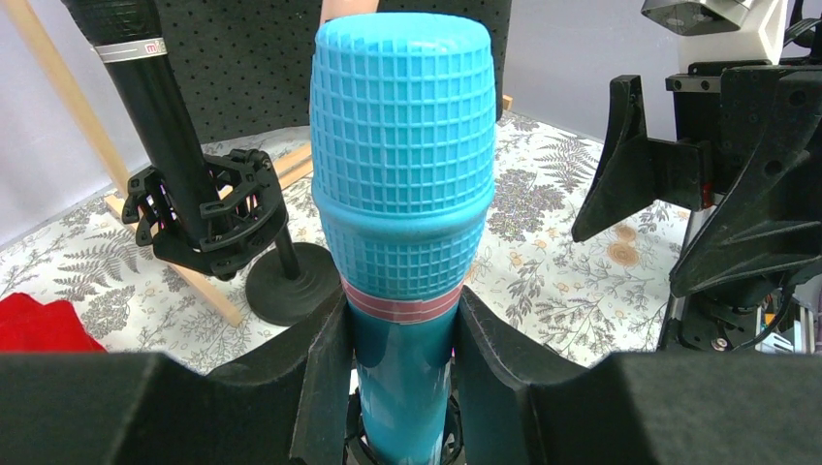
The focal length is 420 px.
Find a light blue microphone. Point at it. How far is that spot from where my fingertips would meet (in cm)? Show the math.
Where the fingertips would meet: pixel (406, 289), depth ≈ 14.9 cm
Light blue microphone: pixel (402, 174), depth ≈ 8.3 cm
Forward = object depth - fingertip depth = 8.3 - 14.9 = -6.6 cm
Right of the fingertips ≈ 0.0 cm
Down from the fingertips ≈ -3.1 cm
Distance = √(forward² + right² + down²) = √((-6.6)² + 0.0² + (-3.1)²) = 7.3 cm
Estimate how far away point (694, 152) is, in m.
0.274
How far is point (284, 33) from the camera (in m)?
0.516
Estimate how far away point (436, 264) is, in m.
0.098
